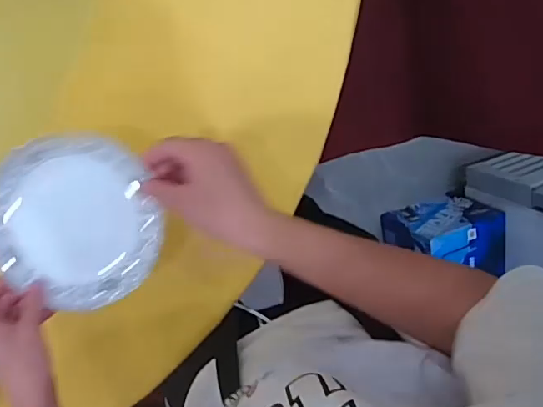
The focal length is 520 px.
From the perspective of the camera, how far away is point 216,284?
62.9 cm

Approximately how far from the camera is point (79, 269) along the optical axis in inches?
18.39

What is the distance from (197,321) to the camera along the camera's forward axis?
24.56 inches

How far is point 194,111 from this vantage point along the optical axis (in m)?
0.574

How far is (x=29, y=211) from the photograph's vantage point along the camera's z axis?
456 mm

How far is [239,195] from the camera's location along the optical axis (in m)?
0.424

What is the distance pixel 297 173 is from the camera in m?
0.627

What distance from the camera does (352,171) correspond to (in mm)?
1570

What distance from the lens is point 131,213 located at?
461 mm
